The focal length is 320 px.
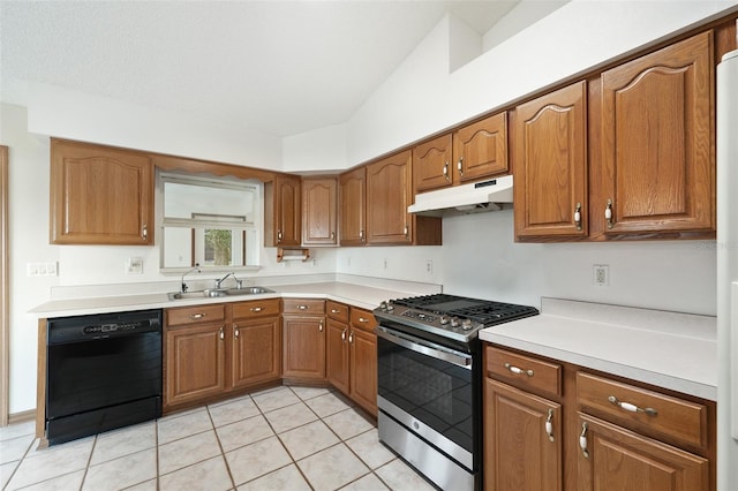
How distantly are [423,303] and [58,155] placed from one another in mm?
2883

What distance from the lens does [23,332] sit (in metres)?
2.55

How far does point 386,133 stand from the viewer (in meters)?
2.70

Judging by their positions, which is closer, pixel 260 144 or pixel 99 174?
pixel 99 174

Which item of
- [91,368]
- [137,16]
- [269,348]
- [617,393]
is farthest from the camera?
[269,348]

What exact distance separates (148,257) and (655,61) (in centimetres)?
364

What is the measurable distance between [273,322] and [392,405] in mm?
1408

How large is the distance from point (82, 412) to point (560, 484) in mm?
2917

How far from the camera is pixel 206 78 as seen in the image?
2.46 m

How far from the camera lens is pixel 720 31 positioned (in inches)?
45.8

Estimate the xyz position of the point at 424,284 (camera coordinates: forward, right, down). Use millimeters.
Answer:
(2754, 474, 327)

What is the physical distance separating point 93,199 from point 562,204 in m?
3.21

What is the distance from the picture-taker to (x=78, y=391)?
224 centimetres

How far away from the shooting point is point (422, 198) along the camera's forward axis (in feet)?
7.70

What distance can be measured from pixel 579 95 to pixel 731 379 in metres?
1.25

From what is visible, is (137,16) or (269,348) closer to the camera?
(137,16)

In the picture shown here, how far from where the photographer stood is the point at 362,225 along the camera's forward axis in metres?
3.01

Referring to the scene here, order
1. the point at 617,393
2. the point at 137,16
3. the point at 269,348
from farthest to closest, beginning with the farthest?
1. the point at 269,348
2. the point at 137,16
3. the point at 617,393

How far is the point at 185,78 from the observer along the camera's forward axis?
7.93ft

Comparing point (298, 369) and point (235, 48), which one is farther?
point (298, 369)

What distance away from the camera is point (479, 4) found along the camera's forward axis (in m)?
2.06

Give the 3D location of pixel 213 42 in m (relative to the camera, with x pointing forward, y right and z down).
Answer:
(2.11, -1.01, -1.32)

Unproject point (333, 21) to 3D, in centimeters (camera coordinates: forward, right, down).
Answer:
(209, -23, -144)
